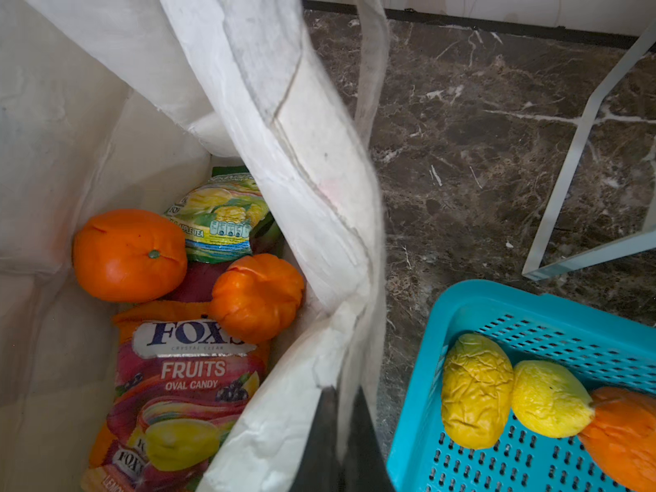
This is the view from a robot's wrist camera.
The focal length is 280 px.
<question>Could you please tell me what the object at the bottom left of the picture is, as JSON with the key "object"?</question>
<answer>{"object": "packet of fruit candy"}</answer>
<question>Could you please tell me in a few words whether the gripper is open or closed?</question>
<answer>Closed, or nearly so.</answer>
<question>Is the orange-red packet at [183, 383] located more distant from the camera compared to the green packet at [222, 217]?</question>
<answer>No.</answer>
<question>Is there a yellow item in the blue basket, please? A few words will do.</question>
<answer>Yes, there is.</answer>
